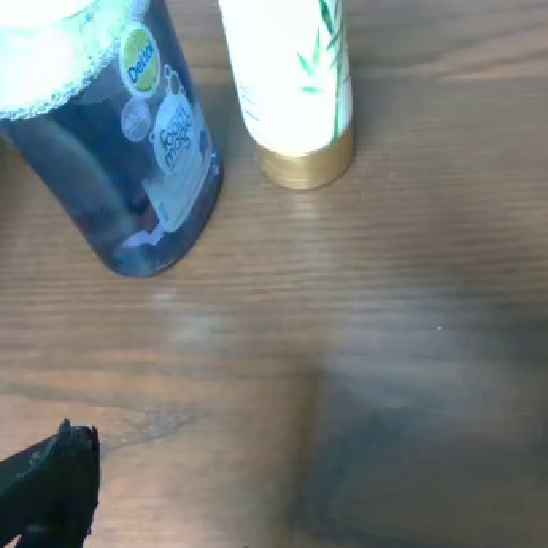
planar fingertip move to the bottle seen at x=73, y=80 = left: 8.2 cm; up: 6.3 cm
